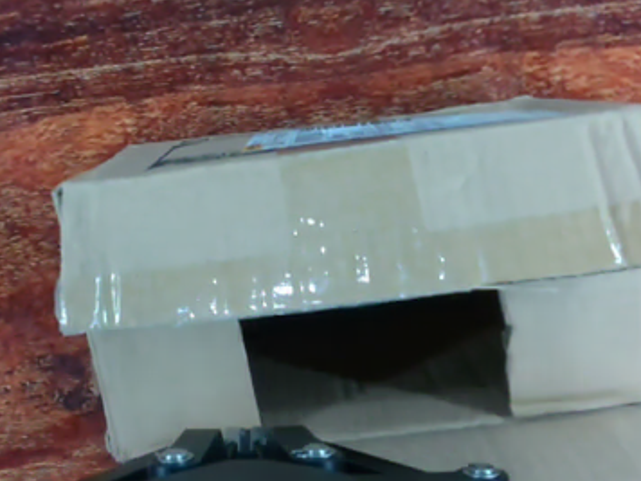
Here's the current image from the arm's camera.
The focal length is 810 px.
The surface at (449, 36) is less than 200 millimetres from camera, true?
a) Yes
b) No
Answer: b) No
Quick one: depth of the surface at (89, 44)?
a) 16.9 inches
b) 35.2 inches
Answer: a) 16.9 inches
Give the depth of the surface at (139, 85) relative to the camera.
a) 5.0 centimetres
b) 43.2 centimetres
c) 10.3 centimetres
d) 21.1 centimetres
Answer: b) 43.2 centimetres
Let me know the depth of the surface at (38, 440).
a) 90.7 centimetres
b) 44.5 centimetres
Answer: b) 44.5 centimetres
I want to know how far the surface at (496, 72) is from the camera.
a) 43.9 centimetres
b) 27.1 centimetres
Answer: a) 43.9 centimetres
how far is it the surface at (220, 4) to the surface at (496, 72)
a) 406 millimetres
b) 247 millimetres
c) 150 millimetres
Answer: c) 150 millimetres
